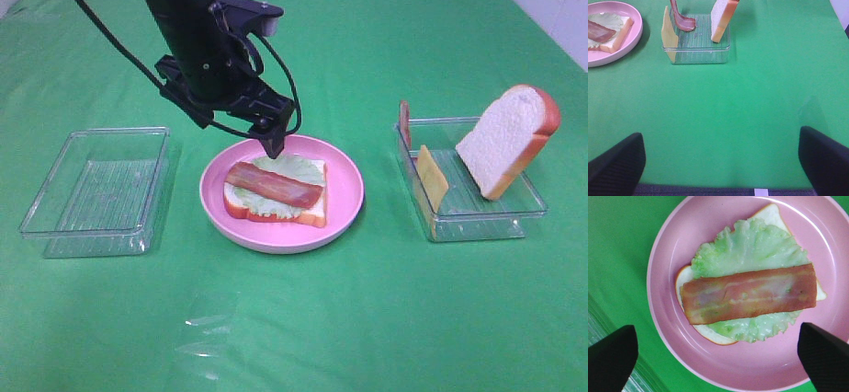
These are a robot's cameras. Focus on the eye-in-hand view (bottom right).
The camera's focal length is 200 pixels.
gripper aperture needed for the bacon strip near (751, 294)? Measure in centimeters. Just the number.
4.1
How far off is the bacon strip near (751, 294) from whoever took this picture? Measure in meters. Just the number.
0.180
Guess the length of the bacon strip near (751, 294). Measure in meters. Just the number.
0.124
